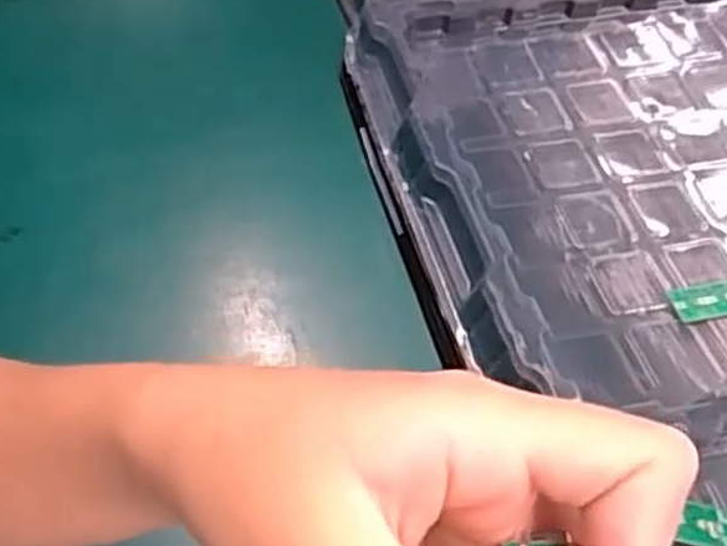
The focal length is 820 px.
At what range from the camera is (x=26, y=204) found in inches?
17.38

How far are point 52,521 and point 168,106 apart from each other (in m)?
0.309

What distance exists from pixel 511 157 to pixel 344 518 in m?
0.330

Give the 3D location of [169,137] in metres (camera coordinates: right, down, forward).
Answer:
(-0.119, -0.083, 0.480)

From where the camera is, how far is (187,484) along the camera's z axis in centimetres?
18.1

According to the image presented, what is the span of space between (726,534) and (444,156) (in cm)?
19.9

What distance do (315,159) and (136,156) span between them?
0.107 meters

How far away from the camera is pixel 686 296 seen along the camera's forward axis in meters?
0.423

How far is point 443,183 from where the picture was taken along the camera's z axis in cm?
41.9

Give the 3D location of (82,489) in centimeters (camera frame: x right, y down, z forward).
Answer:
(-8.0, 6.0, 22.6)

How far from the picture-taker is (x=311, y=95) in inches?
19.60

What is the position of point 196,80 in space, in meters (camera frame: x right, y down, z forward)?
(-0.107, -0.123, 0.505)

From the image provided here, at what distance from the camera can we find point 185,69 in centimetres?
51.1

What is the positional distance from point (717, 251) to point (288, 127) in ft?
0.772

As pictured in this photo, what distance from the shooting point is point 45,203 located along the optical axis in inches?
17.49

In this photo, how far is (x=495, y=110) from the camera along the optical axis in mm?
482

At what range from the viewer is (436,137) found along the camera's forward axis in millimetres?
431
